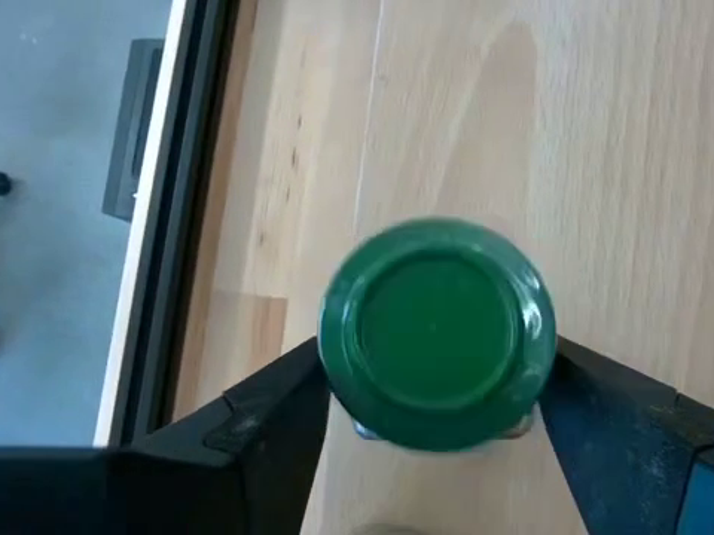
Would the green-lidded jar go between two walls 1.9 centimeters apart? No
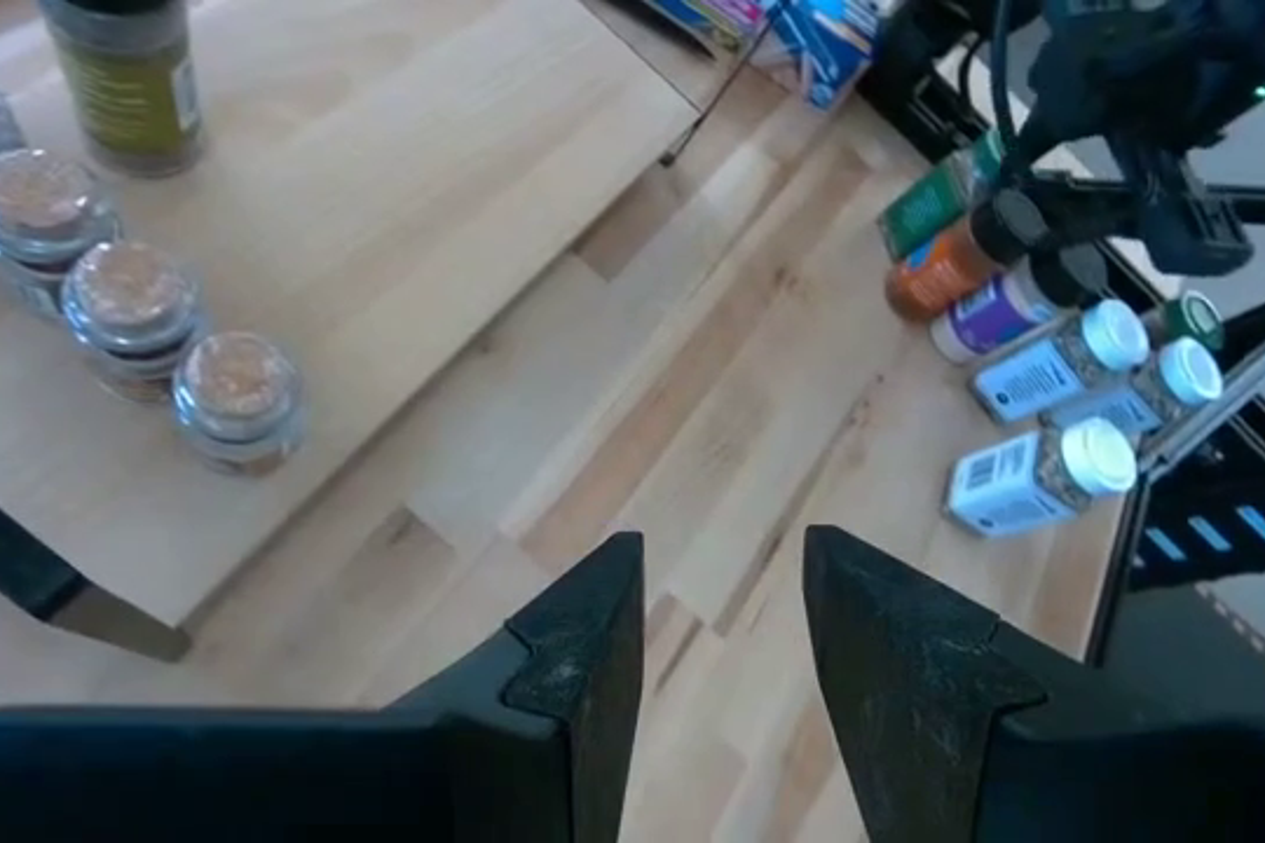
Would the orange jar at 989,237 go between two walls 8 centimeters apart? Yes
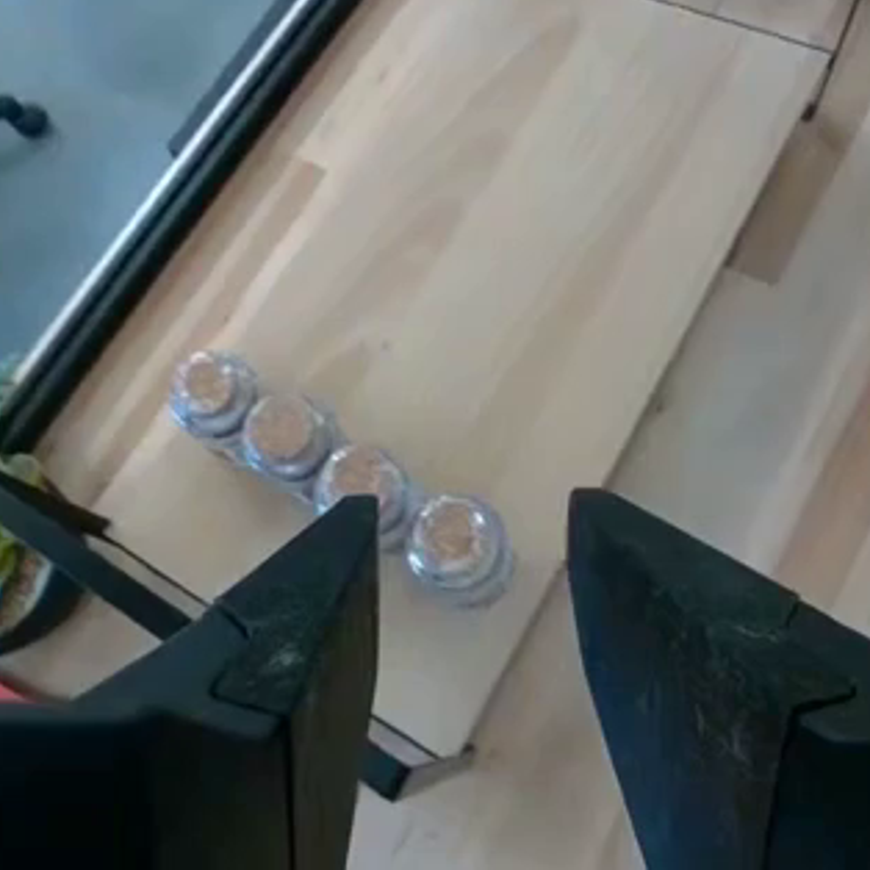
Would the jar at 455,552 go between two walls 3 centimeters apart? No
